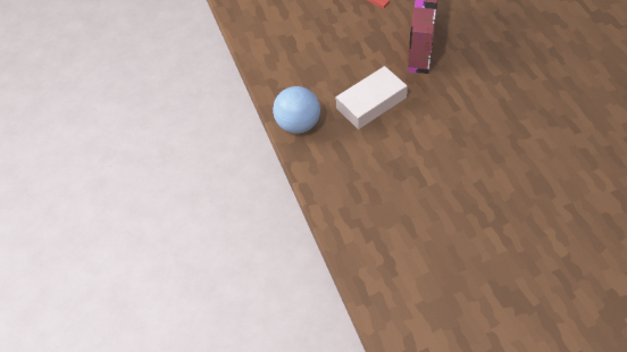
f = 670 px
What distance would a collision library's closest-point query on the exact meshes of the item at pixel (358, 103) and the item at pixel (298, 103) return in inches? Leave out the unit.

1.1

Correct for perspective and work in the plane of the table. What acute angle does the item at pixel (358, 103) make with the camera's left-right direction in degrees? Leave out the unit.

37

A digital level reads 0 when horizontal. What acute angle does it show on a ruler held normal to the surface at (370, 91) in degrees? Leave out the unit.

90

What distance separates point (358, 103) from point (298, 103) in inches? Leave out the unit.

3.7

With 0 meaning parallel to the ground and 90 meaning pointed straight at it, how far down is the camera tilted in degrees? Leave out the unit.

57

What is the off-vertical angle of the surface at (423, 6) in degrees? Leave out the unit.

90

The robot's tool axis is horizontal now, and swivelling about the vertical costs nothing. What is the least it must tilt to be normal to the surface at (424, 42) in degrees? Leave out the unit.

0

